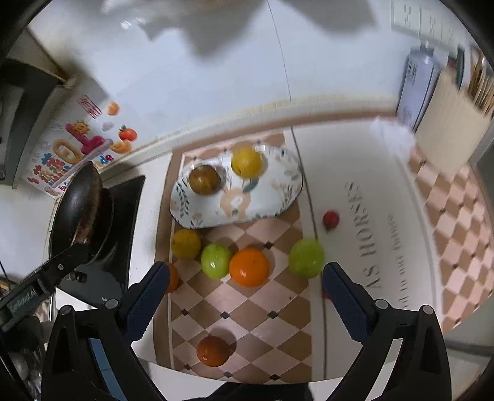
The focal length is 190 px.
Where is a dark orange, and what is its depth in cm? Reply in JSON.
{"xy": [213, 351], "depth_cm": 22.8}
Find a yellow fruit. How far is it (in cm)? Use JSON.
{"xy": [186, 243], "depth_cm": 31.5}
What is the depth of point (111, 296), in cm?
36.9
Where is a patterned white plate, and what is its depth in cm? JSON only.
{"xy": [272, 197], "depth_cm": 34.8}
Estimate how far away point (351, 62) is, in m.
0.271
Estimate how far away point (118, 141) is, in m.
0.451
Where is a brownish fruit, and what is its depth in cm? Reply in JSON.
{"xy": [205, 179], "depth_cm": 34.7}
